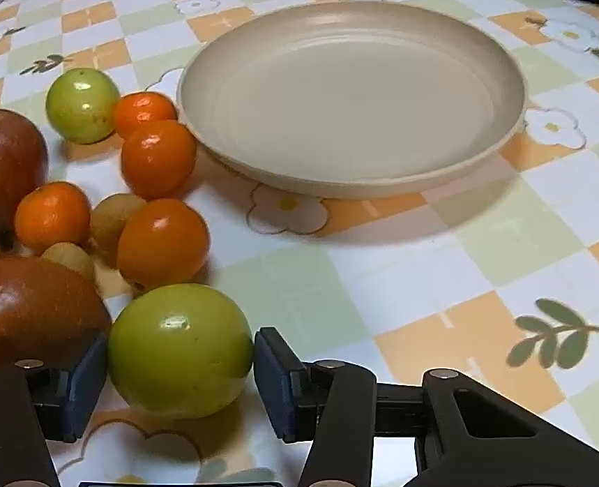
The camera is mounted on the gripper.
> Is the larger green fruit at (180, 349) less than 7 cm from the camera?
Nope.
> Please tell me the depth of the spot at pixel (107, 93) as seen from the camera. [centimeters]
27.2 cm or so.
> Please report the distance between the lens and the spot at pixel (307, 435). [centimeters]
10.1 cm.
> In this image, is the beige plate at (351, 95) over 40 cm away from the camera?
Nope.
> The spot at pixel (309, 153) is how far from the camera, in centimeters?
The spot at pixel (309, 153) sits about 26.4 cm away.
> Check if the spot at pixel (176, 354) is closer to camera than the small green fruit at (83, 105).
Yep.
